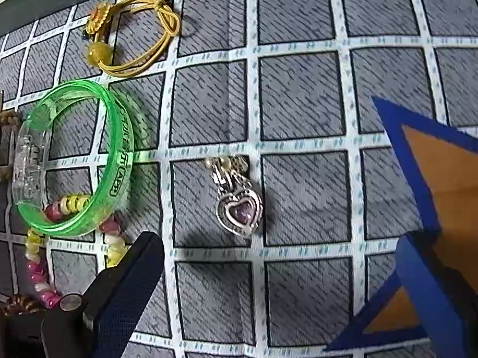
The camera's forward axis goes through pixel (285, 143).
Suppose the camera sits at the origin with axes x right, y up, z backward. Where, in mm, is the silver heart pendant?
(-16, -24, -124)
